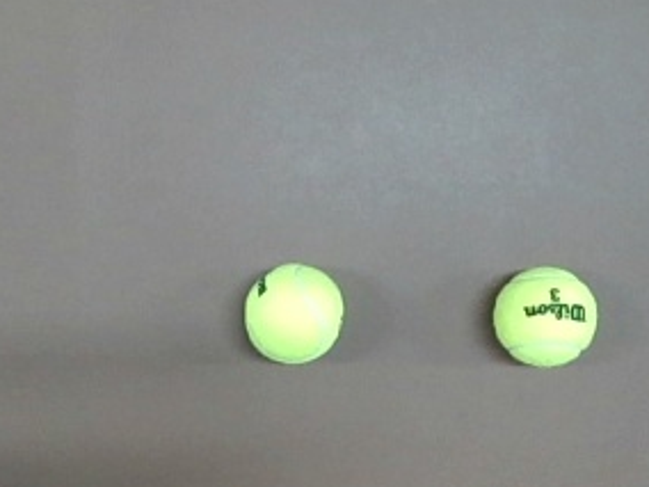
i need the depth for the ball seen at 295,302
57.6 cm
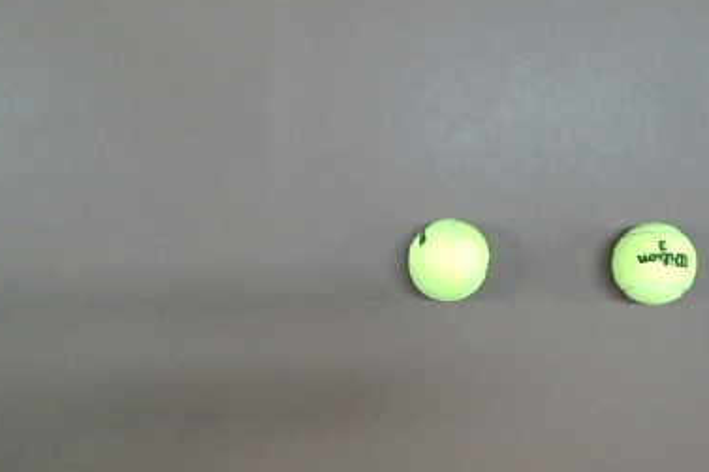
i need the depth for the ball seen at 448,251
57.9 cm
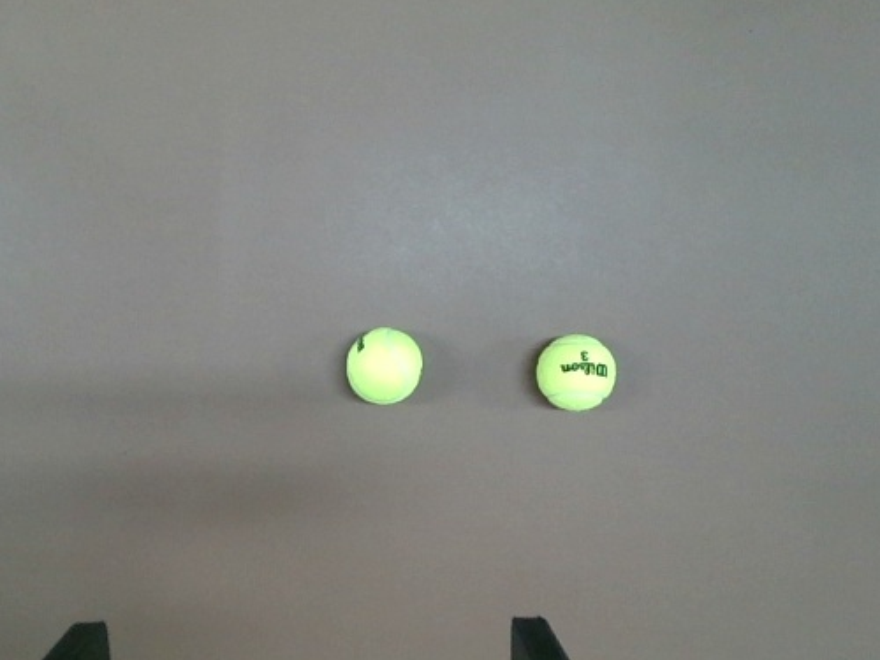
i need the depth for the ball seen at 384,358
58.0 cm
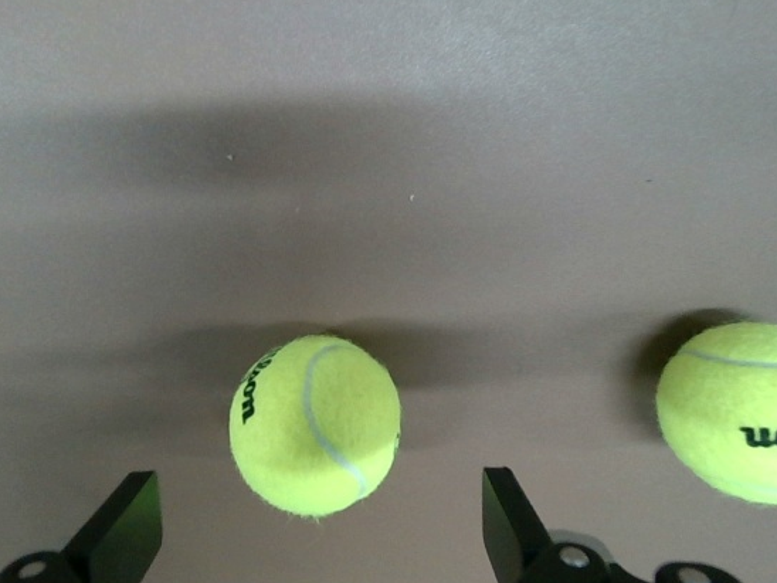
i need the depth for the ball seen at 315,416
18.8 cm
